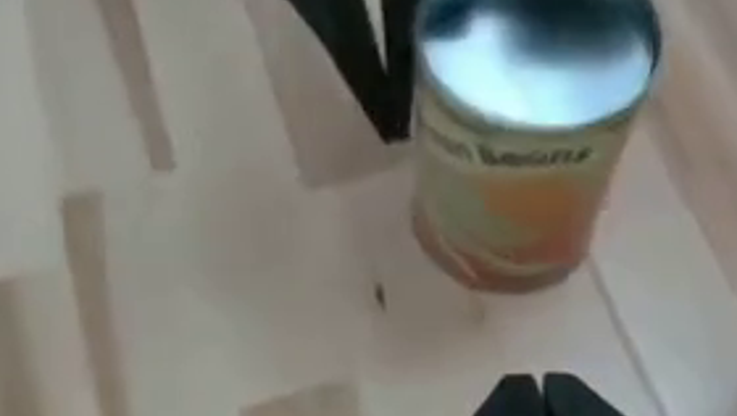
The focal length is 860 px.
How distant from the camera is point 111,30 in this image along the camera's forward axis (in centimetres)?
36.5

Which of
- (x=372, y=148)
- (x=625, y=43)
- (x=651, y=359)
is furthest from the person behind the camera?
(x=372, y=148)

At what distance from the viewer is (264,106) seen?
1.123ft

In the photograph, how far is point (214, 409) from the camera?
0.282 meters

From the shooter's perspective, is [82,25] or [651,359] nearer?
[651,359]

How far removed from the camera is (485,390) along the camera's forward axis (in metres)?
0.280

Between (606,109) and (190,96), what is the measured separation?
18.1cm

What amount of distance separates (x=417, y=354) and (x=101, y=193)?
132 mm

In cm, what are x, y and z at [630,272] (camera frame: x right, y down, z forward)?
(9.5, 2.3, 29.9)

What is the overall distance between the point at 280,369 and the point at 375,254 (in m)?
0.053

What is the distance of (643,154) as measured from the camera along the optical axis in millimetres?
324

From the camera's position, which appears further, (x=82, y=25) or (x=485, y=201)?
(x=82, y=25)

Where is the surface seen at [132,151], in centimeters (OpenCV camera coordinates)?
(-8.8, -2.1, 33.5)

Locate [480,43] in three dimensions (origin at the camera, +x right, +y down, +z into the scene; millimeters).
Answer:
(31, -45, 236)

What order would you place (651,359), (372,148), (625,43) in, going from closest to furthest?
(625,43) < (651,359) < (372,148)

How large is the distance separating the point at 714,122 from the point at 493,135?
14.4 centimetres

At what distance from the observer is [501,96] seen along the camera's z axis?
8.98 inches

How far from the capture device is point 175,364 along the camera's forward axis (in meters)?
0.291

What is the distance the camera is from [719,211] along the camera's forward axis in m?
0.309

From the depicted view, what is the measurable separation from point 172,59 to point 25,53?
0.194ft

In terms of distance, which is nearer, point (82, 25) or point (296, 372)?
point (296, 372)

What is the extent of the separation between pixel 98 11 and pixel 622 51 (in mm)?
230

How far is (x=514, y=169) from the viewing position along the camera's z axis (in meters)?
0.239
